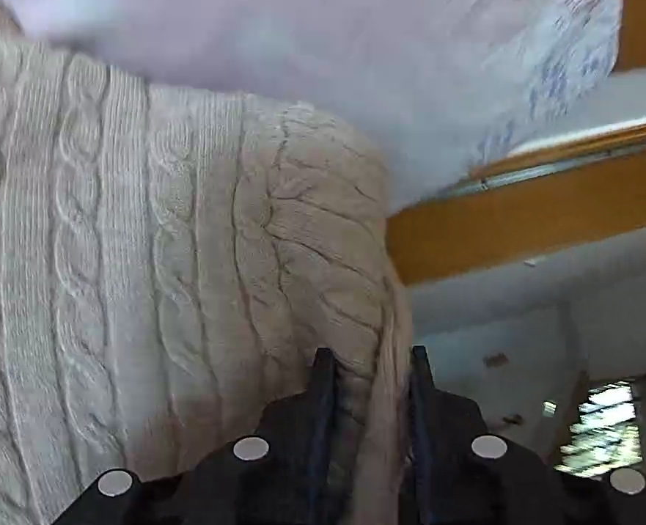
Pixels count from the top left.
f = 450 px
- From the camera's viewpoint, is the spot at column 571, row 410 closer in than the spot at column 114, row 234? Write 1 for yes and 0 for no.
- 0
- depth of the spot at column 379, row 443
Answer in a sentence.
- From where the picture was taken, the spot at column 379, row 443 is about 0.3 feet away.
- How far from the camera would you say the spot at column 434, row 437 is? Answer in a sentence.
- The spot at column 434, row 437 is at a depth of 0.3 feet.
- Depth reading at the spot at column 564, row 405? Answer in a sentence.
- The estimated depth of the spot at column 564, row 405 from the camera is 10.5 feet.
